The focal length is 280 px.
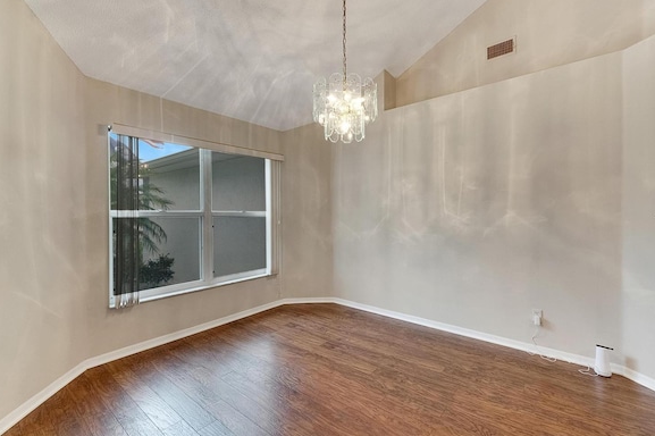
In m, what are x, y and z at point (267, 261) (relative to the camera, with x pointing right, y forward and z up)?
(-0.89, 4.26, -0.65)

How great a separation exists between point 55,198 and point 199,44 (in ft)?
5.89

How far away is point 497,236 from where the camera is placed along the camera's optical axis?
295 centimetres

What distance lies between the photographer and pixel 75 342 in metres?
2.44

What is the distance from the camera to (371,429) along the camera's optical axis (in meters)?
1.79

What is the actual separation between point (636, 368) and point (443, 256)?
1716mm

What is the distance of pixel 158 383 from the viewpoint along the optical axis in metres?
2.31

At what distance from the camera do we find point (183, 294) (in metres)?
3.22

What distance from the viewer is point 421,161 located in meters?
3.43

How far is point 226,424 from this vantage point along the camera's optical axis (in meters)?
1.86

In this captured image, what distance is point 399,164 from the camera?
3.62 m

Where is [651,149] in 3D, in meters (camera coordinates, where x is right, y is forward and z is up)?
(2.52, 2.18, 0.54)

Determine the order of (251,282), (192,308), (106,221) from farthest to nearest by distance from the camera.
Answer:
(251,282) → (192,308) → (106,221)

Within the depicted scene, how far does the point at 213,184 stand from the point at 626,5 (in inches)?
181

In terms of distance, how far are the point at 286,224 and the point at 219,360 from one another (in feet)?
6.87

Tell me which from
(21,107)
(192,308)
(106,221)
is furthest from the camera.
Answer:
(192,308)

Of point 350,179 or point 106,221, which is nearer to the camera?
point 106,221

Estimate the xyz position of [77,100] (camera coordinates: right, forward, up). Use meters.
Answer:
(-2.15, 2.46, 1.02)

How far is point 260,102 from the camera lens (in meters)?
3.63

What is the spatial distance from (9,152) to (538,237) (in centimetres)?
422

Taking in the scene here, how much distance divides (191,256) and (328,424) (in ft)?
8.08

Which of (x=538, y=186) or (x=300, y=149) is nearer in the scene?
(x=538, y=186)

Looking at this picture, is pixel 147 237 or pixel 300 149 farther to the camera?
pixel 300 149
